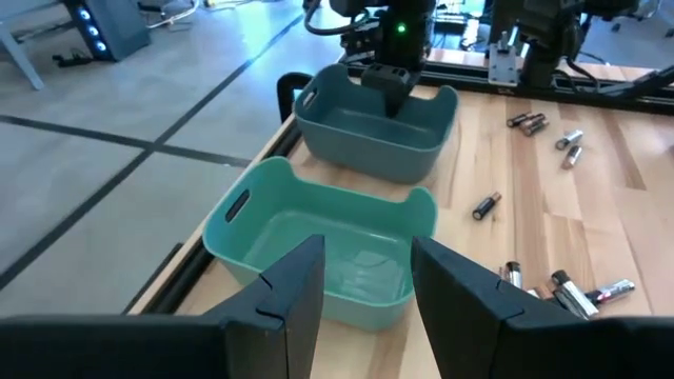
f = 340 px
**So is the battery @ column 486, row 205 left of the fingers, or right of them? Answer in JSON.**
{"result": "right"}

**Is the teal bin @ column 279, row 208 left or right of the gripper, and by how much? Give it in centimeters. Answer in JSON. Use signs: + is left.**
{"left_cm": 8.7}

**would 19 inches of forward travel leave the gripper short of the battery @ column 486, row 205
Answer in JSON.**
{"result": false}

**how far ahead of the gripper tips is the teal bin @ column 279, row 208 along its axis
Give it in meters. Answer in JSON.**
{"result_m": 0.295}

